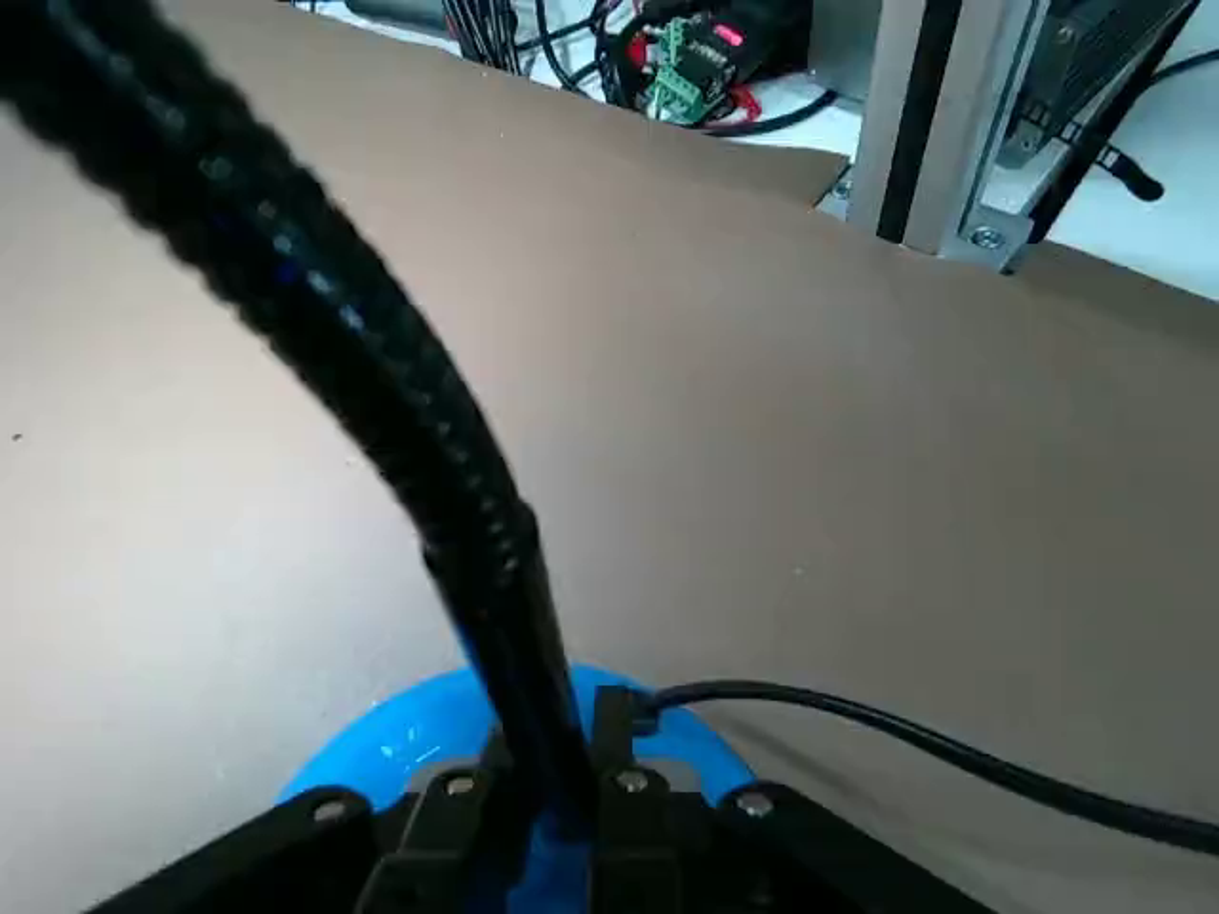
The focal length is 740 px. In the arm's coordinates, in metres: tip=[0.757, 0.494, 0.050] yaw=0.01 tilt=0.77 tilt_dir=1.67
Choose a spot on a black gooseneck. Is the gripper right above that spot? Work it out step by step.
Black gooseneck: at (379, 379)
Spot straight below the gripper: (594, 769)
Offset right in the image ≈ 0.004 m
Offset up in the image ≈ -0.015 m (as if seen from straight overhead; perspective puts the point's pixel above the landing spot)
Image right, in the arm's axes = (cos(yaw), sin(yaw)) = (cos(0.01), sin(0.01)) = (1.000, 0.010)
Image up, in the arm's axes = (-sin(yaw), cos(yaw)) = (-0.010, 1.000)
Move = offset right × image right + offset up × image up = 0.004 × (1.000, 0.010) + (-0.015) × (-0.010, 1.000) = (0.004, -0.015) m
Target = tip + move = (0.757, 0.494) + (0.004, -0.015) = (0.761, 0.479) m
Length of the move = √(0.004² + (-0.015)²) = 0.016 m
Lined up (within 0.02 m)? 0.016 < 0.02, so yes
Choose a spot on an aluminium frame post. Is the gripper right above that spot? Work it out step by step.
Aluminium frame post: at (932, 117)
Spot straight below the gripper: (594, 769)
Offset right in the image ≈ 0.116 m
Offset up in the image ≈ 0.179 m
Image right, in the arm's axes = (cos(yaw), sin(yaw)) = (cos(0.01), sin(0.01)) = (1.000, 0.010)
Image up, in the arm's axes = (-sin(yaw), cos(yaw)) = (-0.010, 1.000)
Move = offset right × image right + offset up × image up = 0.116 × (1.000, 0.010) + 0.179 × (-0.010, 1.000) = (0.114, 0.180) m
Target = tip + move = (0.757, 0.494) + (0.114, 0.180) = (0.871, 0.674) m
Length of the move = √(0.114² + 0.180²) = 0.213 m
Lined up (within 0.02 m)? 0.213 ≥ 0.02, so no
